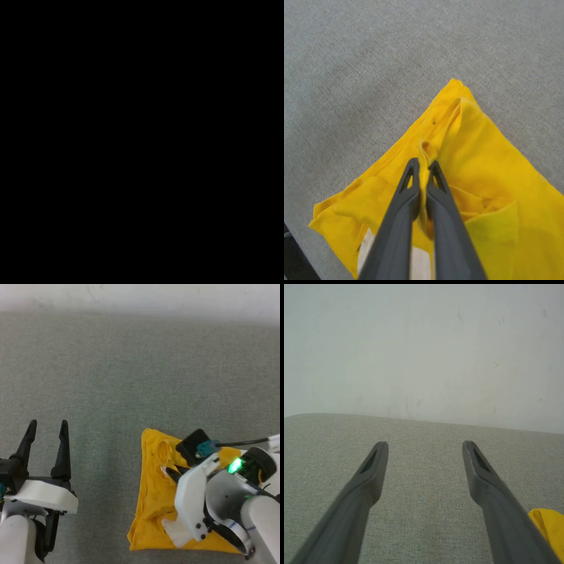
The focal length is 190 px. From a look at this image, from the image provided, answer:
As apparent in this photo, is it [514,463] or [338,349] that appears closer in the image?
[514,463]

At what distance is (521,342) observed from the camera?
17.73 inches

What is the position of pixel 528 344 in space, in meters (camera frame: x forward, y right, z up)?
(0.451, 0.258, 0.196)

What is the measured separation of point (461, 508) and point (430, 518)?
0.04 meters

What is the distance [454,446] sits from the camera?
320mm

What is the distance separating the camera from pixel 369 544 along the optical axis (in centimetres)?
18.6

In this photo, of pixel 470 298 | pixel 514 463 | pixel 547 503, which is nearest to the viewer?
pixel 547 503

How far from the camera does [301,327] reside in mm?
489

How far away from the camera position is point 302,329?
49.1 cm

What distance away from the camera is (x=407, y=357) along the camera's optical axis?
50.2cm

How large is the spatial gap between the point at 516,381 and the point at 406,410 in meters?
0.32

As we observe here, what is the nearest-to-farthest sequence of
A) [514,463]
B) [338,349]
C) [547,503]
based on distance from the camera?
[547,503] → [514,463] → [338,349]

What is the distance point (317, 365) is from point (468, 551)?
22.34 inches

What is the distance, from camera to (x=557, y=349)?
0.45 metres

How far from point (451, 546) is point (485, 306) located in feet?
1.55

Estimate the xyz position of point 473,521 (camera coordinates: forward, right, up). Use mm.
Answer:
(204, 53, -105)

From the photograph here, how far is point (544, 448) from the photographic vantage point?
0.32 metres

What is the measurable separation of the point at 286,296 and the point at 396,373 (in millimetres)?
325

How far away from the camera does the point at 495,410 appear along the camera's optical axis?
1.802 feet

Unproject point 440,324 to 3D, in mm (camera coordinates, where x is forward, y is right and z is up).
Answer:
(454, 40, 243)

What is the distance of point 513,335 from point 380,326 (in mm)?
329

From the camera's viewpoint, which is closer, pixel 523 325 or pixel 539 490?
pixel 539 490
